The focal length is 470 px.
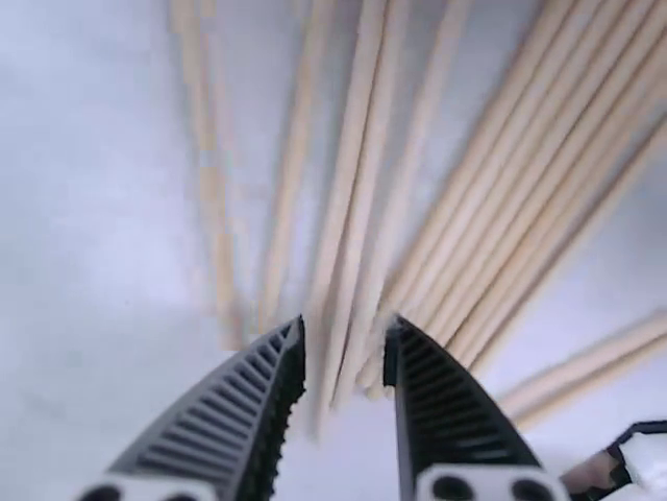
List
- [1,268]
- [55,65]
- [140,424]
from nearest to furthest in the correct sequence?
[55,65] < [1,268] < [140,424]

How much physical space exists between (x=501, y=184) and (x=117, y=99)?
0.355 ft

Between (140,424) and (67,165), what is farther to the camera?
(140,424)

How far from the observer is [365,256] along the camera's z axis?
0.147 m

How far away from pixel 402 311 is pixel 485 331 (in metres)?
0.030

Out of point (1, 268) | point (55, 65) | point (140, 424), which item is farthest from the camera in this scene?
point (140, 424)

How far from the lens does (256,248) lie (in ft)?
0.472

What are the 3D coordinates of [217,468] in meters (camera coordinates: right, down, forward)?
(-0.020, 0.038, 0.082)

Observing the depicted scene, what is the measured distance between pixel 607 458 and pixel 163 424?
0.613 ft

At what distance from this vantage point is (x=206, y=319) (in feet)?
0.507

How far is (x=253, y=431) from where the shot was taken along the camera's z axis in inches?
3.54

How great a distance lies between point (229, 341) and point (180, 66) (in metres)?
0.087

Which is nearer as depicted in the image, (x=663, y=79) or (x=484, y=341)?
(x=663, y=79)

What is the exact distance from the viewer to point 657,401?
18.2cm

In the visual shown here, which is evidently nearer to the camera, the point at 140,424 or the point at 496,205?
the point at 496,205

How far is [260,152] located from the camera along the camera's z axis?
0.131 meters

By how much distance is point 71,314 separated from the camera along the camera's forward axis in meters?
0.152

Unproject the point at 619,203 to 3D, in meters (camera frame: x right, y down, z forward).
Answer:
(0.086, -0.014, 0.142)

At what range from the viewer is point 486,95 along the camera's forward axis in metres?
0.127

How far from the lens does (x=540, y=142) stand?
0.133 metres

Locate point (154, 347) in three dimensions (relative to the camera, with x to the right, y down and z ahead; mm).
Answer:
(-60, 32, 159)

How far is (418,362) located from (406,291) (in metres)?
0.043
